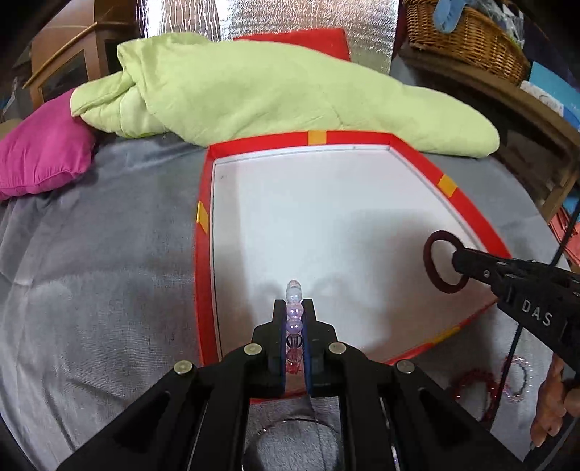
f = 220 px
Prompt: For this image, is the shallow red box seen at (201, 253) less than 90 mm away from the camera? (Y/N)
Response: N

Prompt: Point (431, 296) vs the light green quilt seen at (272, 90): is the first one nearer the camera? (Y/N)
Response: Y

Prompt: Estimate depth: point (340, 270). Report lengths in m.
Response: 0.164 m or so.

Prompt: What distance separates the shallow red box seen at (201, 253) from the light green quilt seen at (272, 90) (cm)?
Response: Close to 24.6 cm.

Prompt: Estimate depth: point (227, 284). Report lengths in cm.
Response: Point (227, 284) sits about 15.8 cm away.

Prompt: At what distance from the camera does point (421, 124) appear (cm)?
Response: The depth is 28.2 cm.

